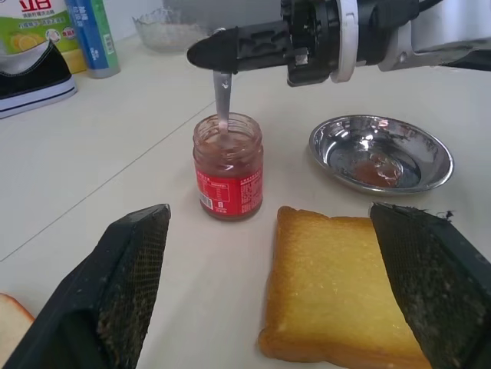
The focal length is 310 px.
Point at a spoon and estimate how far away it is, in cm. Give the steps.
Position in the image: (222, 98)
Opposite edges: (222, 73), (222, 134)
Apparent size = 134 - 73 = 61 px
Actual size ≈ 4.6 cm
Depth = focal length · actual size / apparent size = 310 · 4.6 / 61 = 23.4 cm
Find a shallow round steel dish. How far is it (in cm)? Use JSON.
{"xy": [380, 150], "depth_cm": 33.1}
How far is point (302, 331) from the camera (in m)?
0.173
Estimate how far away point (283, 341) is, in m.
0.173
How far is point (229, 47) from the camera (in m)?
0.202
